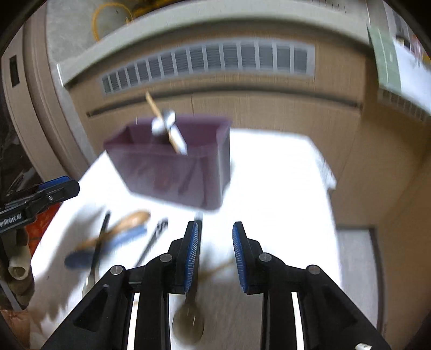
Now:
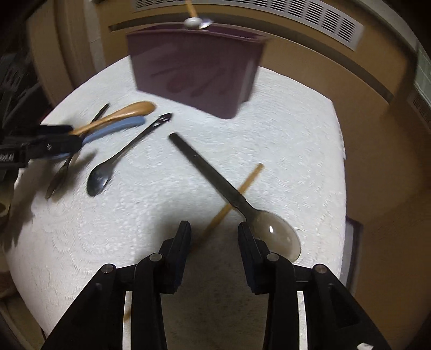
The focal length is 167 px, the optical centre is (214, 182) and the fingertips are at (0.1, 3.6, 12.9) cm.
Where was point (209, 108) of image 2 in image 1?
[197, 203]
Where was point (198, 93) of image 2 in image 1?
[184, 188]
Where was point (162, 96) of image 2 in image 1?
[154, 196]
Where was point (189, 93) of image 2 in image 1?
[176, 190]
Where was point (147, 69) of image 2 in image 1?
[133, 172]
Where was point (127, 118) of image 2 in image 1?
[130, 229]
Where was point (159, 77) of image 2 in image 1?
[146, 177]
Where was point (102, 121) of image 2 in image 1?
[109, 231]
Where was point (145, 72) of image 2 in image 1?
[132, 174]
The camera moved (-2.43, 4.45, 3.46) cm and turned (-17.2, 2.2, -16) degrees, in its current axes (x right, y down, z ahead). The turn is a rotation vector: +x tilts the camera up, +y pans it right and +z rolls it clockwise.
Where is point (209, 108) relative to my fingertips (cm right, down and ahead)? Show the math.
Same point in image 1: (197, 203)
Lens distortion: too large to triangulate
Depth by eye ≈ 19.4 cm
Right of the camera ≈ -0.6 cm
Down from the camera ≈ -9.2 cm
Offset = (right, down, depth) − fingertips = (-0.6, -9.2, 19.4) − (0.1, 3.6, 12.9) = (-0.7, -12.8, 6.5) cm
Between the fingers? no
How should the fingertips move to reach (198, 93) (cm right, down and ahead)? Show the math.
Same point in image 1: (184, 188)
Lens distortion: too large to triangulate
Depth by eye ≈ 18.1 cm
Right of the camera ≈ -1.9 cm
Down from the camera ≈ -10.8 cm
Offset = (right, down, depth) − fingertips = (-1.9, -10.8, 18.1) − (0.1, 3.6, 12.9) = (-2.0, -14.4, 5.2) cm
Between the fingers? no
